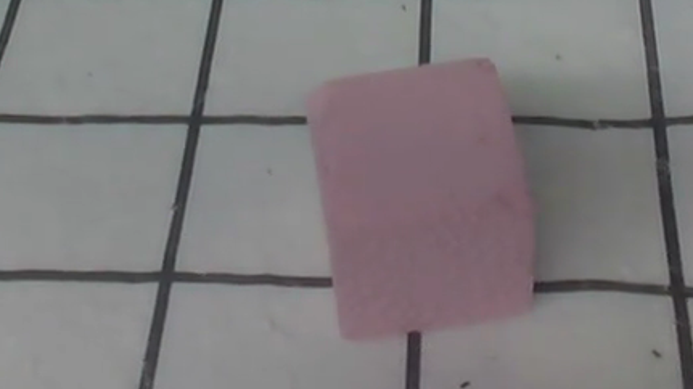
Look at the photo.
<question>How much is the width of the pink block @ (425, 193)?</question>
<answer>3.5 centimetres</answer>
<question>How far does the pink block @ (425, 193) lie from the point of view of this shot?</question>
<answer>24.8 centimetres</answer>
